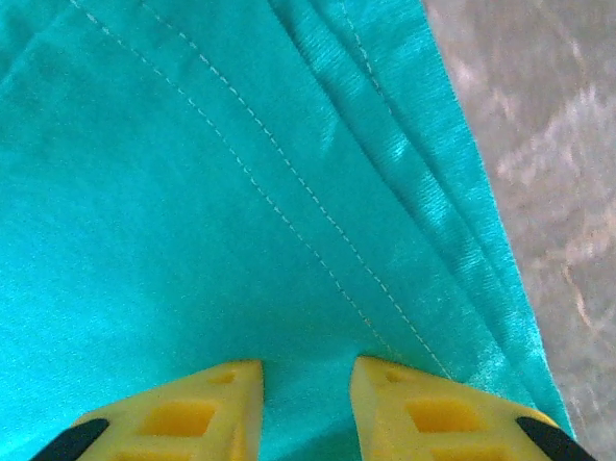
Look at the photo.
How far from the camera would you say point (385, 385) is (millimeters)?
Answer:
75 mm.
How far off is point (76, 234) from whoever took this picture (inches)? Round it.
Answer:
3 in.
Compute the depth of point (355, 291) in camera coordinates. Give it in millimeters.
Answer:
84 mm.
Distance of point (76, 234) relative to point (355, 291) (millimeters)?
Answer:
58 mm.
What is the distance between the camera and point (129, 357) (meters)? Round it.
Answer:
0.09 m.
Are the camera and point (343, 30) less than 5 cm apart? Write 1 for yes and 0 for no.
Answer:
0
